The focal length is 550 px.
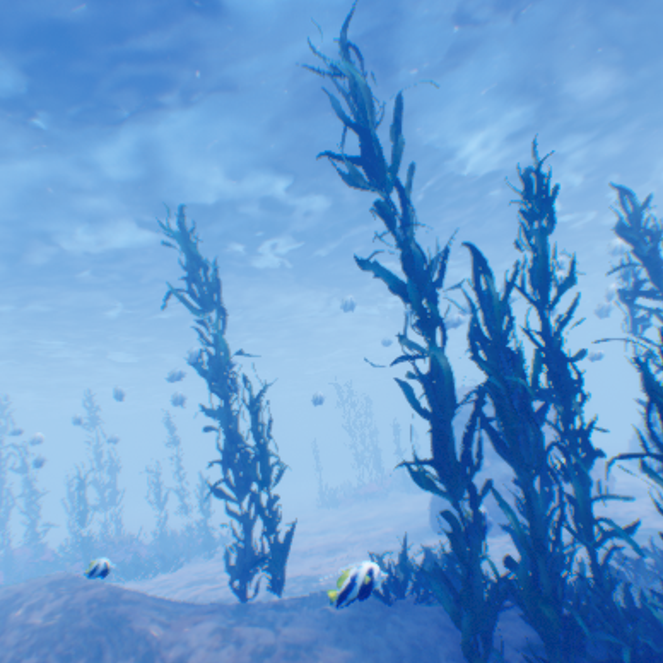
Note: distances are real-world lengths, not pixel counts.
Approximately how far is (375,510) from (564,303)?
32.4 m

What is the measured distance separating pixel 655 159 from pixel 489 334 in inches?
837

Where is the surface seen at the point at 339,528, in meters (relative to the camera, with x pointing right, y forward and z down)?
(0.33, 21.66, 8.04)

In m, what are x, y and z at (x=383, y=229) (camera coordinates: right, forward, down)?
(2.44, 25.58, -4.62)

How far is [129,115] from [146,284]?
1383 cm

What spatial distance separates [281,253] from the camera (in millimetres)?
26549

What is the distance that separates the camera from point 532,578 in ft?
18.7

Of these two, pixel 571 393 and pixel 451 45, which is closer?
pixel 571 393

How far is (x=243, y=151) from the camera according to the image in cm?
1748

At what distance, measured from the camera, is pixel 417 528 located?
18718 mm

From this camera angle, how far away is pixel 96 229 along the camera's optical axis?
21.2 m

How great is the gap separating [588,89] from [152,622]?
59.6 ft

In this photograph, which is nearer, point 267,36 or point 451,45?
point 267,36

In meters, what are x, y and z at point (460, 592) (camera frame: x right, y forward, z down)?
(1.35, 5.54, 2.74)

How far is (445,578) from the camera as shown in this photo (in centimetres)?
608

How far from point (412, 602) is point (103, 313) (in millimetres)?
28106

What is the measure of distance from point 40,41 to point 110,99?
221 cm

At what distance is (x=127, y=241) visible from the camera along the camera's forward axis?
22.6 meters

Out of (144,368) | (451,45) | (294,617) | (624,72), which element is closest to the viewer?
(294,617)

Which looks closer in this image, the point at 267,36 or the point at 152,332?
the point at 267,36

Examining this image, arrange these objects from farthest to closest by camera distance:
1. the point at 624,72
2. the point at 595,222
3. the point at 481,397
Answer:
1. the point at 595,222
2. the point at 624,72
3. the point at 481,397

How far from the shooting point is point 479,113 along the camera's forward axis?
17.4 metres

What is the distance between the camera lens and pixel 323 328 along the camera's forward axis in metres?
44.3
